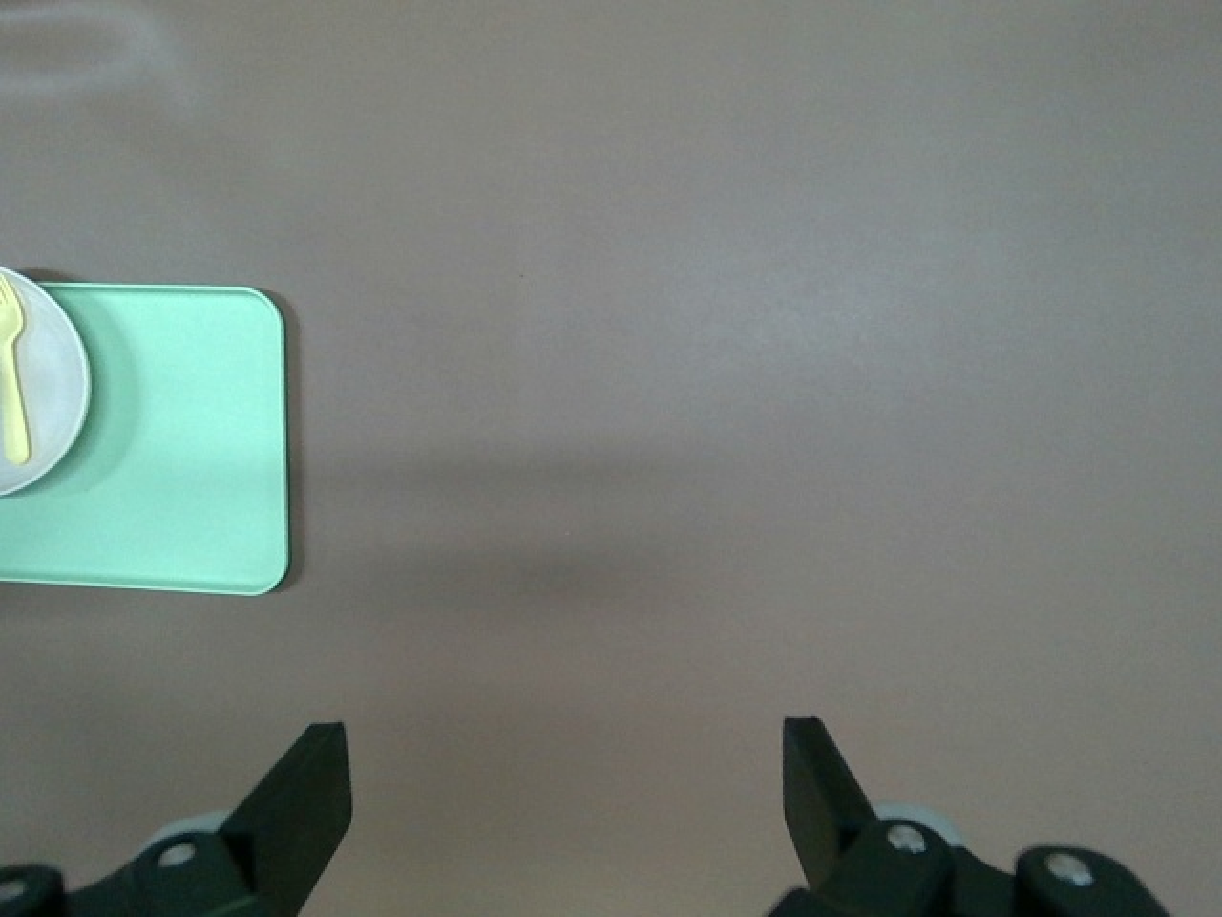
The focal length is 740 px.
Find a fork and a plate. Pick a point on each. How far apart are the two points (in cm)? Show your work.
Fork: at (10, 304), depth: about 62.1 cm
Plate: at (52, 363), depth: about 63.9 cm
Gap in the image plane: about 5.2 cm
Depth gap = 63.9 - 62.1 = 1.8 cm
Total distance = sqrt(gap in the image plane^2 + depth gap^2) = sqrt(5.2^2 + 1.8^2) = 5.5 cm
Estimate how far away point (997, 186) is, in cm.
56.2
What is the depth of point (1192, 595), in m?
0.58
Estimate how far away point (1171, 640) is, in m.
0.59
